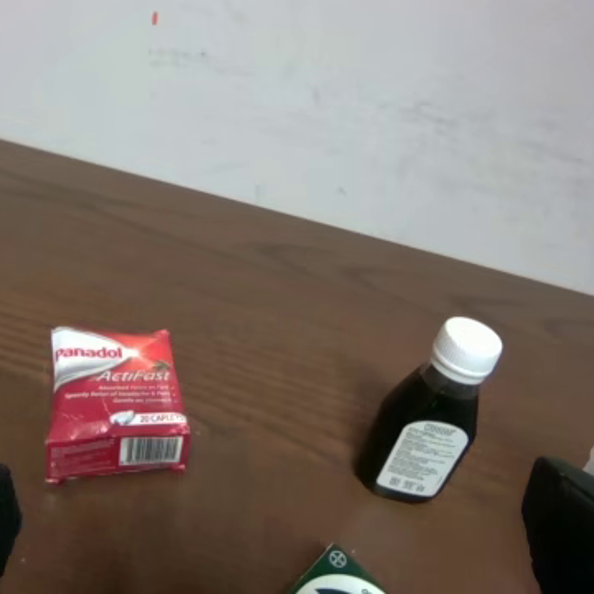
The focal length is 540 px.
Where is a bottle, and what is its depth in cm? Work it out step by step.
Location: (424, 429)
Opposite edges: (397, 387), (474, 438)
Apparent span = sqrt((474 - 397)**2 + (438 - 387)**2) = 92 px
Actual span ~ 4.7 cm
Distance from the camera = focal length * actual span / apparent span = 540 * 4.7 / 92 = 27.6 cm
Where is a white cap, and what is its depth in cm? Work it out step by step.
Location: (469, 345)
Opposite edges: (437, 337), (494, 365)
Apparent span = sqrt((494 - 437)**2 + (365 - 337)**2) = 64 px
Actual span ~ 3.0 cm
Distance from the camera = focal length * actual span / apparent span = 540 * 3.0 / 64 = 25.3 cm
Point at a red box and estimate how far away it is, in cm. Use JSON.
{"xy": [119, 421], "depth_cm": 26.7}
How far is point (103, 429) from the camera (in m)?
0.262
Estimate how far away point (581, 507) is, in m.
0.078
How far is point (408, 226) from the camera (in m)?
0.602
